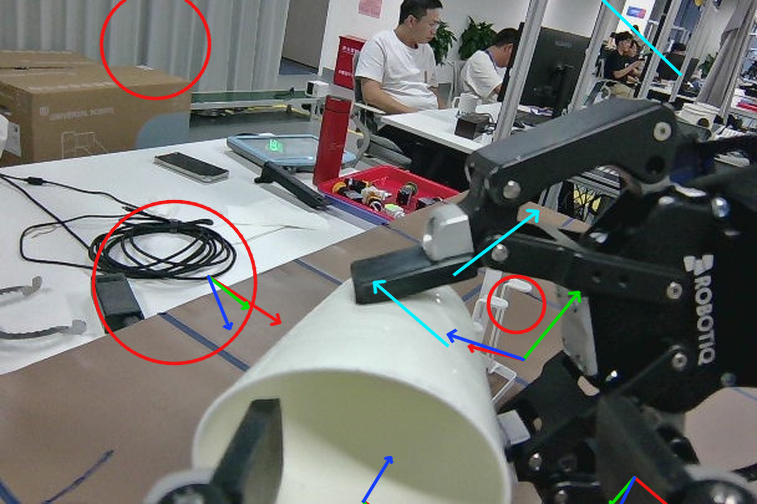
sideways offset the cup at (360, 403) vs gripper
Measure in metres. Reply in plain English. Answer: To be in line with the cup at (360, 403), the fingertips should slide 0.025 meters left.
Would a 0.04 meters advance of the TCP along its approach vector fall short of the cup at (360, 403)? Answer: no
